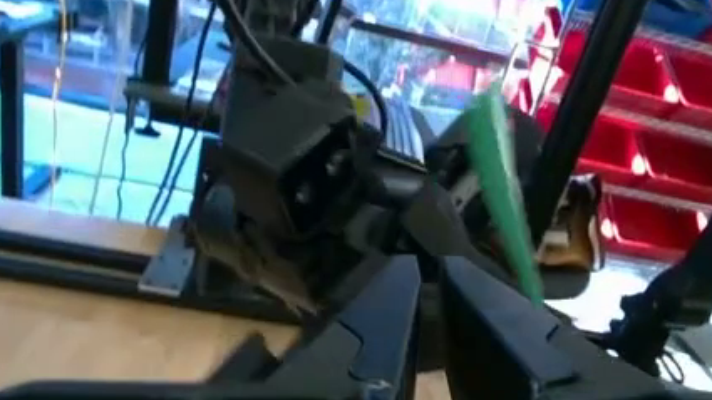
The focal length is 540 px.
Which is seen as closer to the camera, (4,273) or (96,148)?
(4,273)

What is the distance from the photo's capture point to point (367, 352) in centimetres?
6.7

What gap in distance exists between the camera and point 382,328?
7.3 centimetres

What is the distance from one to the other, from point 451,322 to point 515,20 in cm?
320.1

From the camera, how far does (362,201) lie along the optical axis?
0.230 m

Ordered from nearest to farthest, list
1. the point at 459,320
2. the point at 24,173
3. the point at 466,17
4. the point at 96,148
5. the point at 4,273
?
the point at 459,320, the point at 4,273, the point at 24,173, the point at 96,148, the point at 466,17

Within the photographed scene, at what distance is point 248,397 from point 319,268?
0.654 ft

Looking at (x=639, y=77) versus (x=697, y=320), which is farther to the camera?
(x=639, y=77)

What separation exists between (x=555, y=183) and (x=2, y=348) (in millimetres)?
664

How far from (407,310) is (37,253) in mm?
721

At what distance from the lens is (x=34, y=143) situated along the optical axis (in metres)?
2.479

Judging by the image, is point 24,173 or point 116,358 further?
point 24,173

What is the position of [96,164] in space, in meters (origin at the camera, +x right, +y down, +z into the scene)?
(-1.203, -0.164, 2.516)

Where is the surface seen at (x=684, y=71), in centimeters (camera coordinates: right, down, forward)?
(142.2, -55.9, 230.2)

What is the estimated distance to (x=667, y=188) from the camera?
2.262 meters

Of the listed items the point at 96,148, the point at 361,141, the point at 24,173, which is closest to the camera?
the point at 361,141

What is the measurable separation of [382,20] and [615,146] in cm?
145.9

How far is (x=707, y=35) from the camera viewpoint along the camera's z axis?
2227 mm

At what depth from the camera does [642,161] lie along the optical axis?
88.21 inches

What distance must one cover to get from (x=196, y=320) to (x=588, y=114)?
549 mm

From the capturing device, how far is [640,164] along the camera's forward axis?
2239mm

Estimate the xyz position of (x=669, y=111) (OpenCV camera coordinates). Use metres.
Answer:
(1.291, -0.366, 2.197)

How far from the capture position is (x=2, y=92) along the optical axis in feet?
6.351
